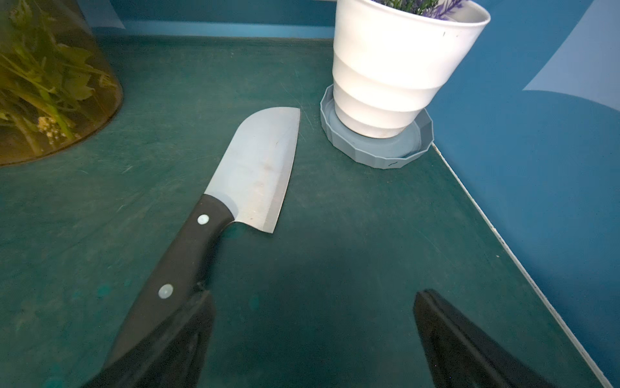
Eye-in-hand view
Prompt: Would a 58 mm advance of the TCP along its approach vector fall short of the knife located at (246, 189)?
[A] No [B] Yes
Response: B

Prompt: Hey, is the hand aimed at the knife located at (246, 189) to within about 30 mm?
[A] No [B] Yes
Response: A

